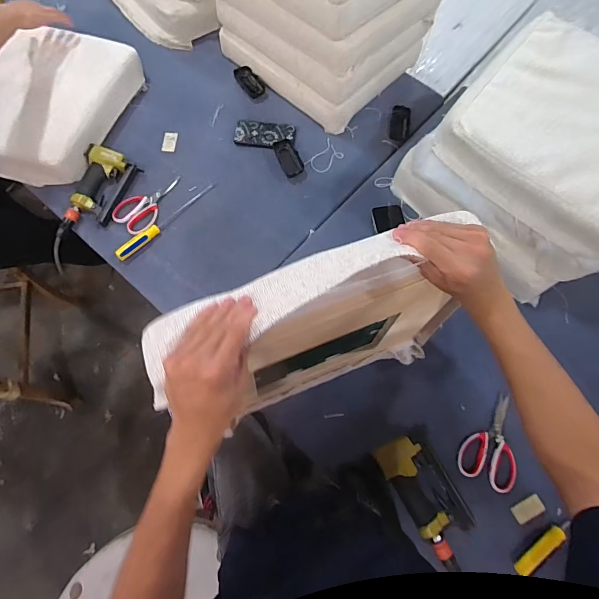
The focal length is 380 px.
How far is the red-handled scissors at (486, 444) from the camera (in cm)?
76.0
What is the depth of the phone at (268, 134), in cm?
103.5
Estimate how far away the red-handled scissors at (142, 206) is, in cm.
93.5
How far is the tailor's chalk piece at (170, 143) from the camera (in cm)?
102.1
